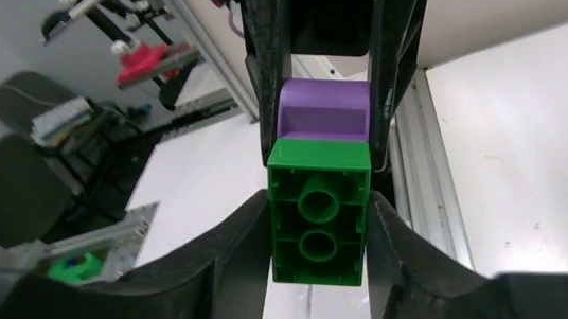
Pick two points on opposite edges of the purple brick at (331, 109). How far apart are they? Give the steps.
Physical size ≈ 3.1 cm
Edges: (279, 108), (369, 111)
Apparent size = √((369 - 279)² + (111 - 108)²) = 90 px
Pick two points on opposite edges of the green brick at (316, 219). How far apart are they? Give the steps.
Physical size ≈ 5.0 cm
Edges: (314, 283), (320, 140)
Apparent size = √((320 - 314)² + (283 - 140)²) = 143 px
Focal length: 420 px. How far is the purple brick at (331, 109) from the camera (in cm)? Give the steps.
Distance = focal length × physical size / apparent size = 420 × 3.1 / 90 = 14.5 cm
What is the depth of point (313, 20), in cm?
16.3
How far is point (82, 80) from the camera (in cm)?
247.9
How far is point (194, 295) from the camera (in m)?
0.066
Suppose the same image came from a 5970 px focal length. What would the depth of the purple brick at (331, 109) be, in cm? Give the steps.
Distance = focal length × physical size / apparent size = 5970 × 3.1 / 90 = 205.6 cm
